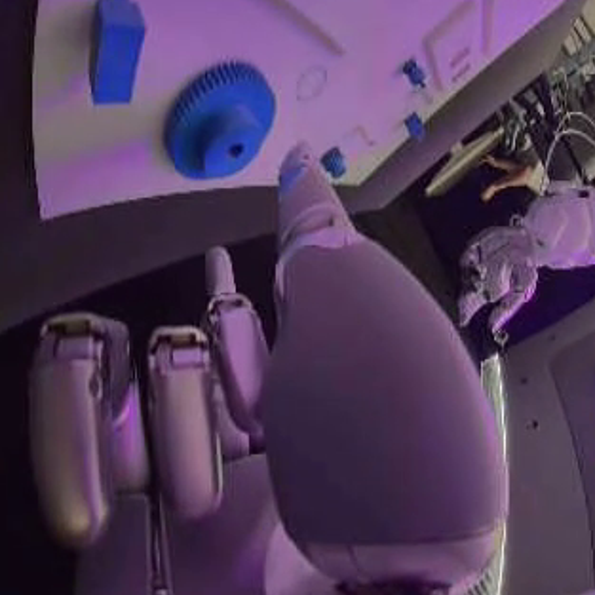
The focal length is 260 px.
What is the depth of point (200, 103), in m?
0.096
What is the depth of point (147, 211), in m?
0.156
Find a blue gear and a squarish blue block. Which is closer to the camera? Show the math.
Blue gear: at (225, 116), depth ≈ 10.5 cm
Squarish blue block: at (111, 56), depth ≈ 4.5 cm
Compare the depths: 4.5 < 10.5
Closer to the camera: squarish blue block
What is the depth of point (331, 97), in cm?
16.1
